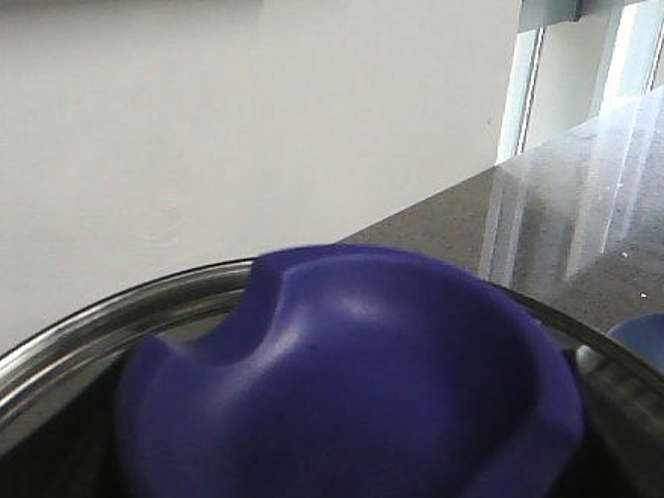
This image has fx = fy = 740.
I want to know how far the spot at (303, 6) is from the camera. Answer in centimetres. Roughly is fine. 58cm
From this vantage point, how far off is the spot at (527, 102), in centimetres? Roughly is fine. 178cm
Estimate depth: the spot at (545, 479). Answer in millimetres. 80mm
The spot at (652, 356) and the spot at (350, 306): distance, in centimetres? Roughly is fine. 49cm
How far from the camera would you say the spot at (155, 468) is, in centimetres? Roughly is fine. 8cm
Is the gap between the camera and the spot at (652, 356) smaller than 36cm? No
